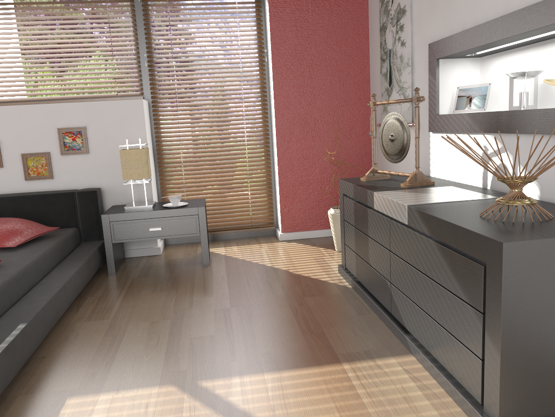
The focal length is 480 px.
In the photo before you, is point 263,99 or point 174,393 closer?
point 174,393

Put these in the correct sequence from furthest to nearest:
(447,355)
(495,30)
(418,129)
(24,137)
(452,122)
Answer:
(24,137) > (452,122) > (418,129) > (495,30) > (447,355)

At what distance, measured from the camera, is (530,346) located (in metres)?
1.38

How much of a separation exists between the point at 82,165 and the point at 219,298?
1.66 meters

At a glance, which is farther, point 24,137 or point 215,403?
point 24,137

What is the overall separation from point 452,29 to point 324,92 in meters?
1.42

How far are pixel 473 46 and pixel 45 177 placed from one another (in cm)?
301

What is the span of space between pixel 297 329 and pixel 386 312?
43 centimetres

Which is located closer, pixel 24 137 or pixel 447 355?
pixel 447 355

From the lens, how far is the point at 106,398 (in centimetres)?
177

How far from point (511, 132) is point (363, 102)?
193 centimetres

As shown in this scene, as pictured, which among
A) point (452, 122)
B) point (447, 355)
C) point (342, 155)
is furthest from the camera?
point (342, 155)

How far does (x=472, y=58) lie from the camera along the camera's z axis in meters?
2.77

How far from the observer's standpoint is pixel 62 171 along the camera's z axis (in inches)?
142

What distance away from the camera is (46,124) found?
3.53m

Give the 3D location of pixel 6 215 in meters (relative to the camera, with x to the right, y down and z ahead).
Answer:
(-1.93, 0.05, 3.42)

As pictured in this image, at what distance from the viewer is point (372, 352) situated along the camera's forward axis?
6.59ft

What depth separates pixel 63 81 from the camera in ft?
12.5

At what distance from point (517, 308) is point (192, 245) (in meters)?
3.03

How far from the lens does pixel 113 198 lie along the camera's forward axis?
12.1 feet

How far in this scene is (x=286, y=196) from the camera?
398cm

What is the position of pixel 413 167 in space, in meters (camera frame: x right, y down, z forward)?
(0.91, -0.27, 3.22)

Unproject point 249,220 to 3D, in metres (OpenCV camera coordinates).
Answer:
(-0.25, 0.11, 4.16)
